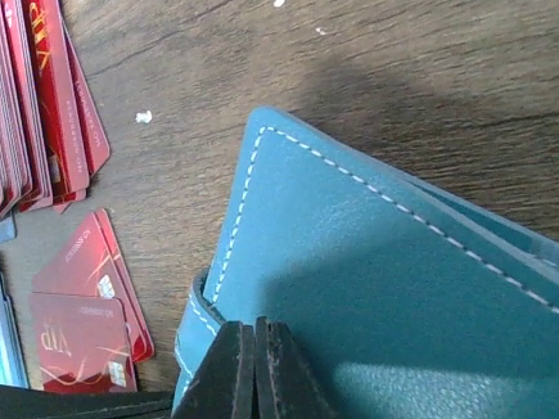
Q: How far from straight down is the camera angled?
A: 43 degrees
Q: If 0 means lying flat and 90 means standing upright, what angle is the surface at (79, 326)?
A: 1 degree
